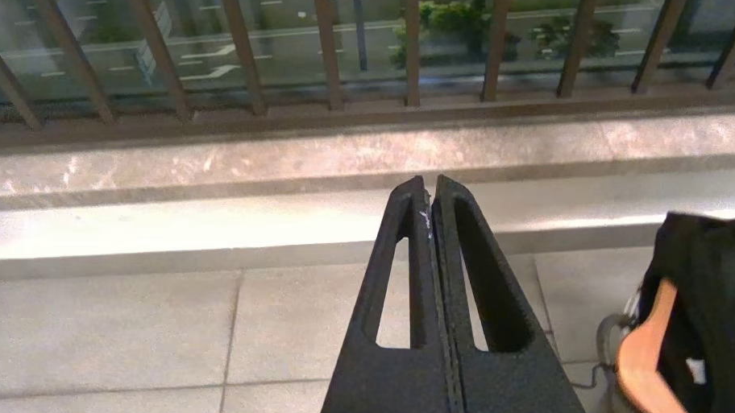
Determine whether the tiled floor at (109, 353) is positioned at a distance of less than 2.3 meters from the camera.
yes
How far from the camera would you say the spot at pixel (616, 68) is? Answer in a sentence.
That's 0.84 meters.
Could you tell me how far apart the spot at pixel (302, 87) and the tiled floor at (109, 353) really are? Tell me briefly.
About 0.60 meters.
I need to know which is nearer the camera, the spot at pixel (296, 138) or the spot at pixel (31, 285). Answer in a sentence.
The spot at pixel (296, 138) is closer to the camera.
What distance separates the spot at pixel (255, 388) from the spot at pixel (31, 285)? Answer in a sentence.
I'd say 0.53 meters.
